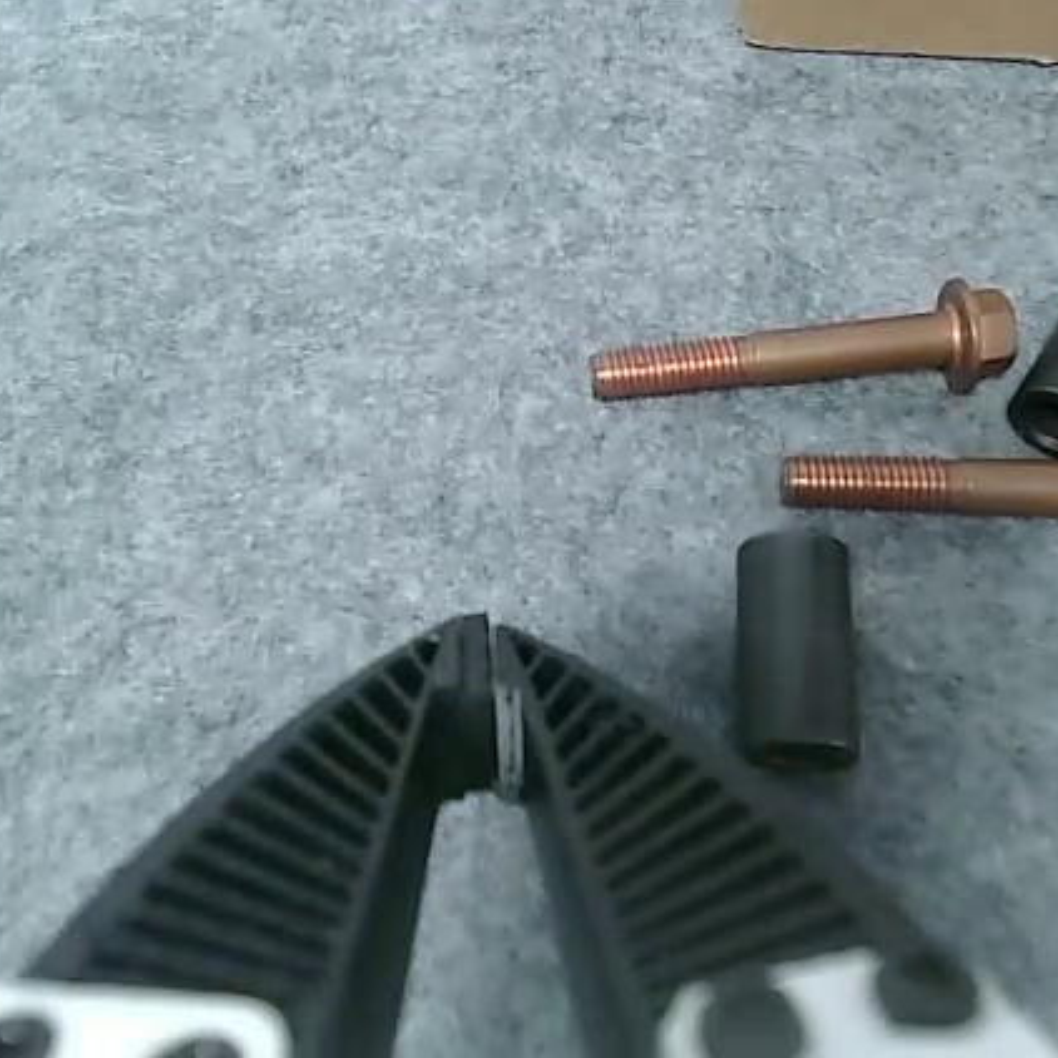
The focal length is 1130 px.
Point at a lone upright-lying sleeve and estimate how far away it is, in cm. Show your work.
Position in the image: (796, 650)
Edges: (796, 530), (796, 768)
Apparent size = 768 - 530 = 238 px
Physical size ≈ 2.9 cm
Distance = focal length * physical size / apparent size = 1130 * 2.9 / 238 = 13.8 cm
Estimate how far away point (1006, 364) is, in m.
0.16
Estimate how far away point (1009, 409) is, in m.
0.16
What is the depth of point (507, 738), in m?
0.11
